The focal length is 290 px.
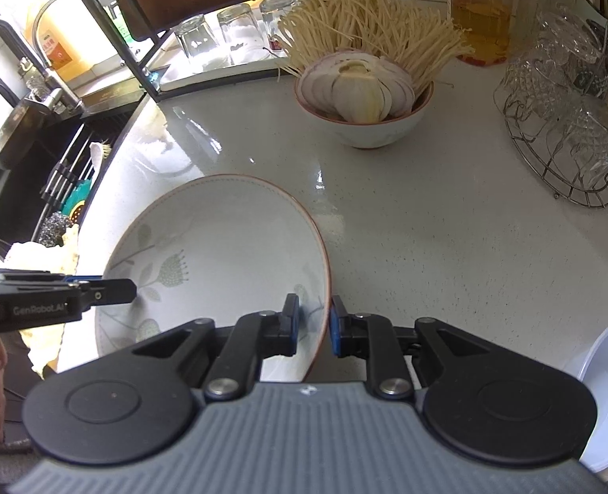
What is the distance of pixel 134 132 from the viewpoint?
0.368 m

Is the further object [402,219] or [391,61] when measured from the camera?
[402,219]

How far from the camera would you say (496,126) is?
0.242m

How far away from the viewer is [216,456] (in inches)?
1.46

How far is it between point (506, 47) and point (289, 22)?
0.300 metres

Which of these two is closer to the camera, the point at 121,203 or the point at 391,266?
the point at 391,266

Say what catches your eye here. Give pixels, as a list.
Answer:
- white container [606, 394]

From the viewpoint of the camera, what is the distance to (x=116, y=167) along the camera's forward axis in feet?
1.141

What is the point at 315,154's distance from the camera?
0.896ft

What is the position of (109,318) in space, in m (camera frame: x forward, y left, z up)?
(0.179, 0.145, -0.056)

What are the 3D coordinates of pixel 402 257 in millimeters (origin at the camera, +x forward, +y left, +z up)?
(220, -77, -9)

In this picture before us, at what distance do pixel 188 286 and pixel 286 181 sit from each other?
13.1 cm

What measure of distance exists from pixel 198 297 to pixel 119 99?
0.502 meters

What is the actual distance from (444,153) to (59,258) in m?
0.492

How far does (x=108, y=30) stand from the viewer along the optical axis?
0.244 meters

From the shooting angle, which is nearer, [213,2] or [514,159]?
[514,159]

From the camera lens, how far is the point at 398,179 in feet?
0.803

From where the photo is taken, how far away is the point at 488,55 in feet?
0.870
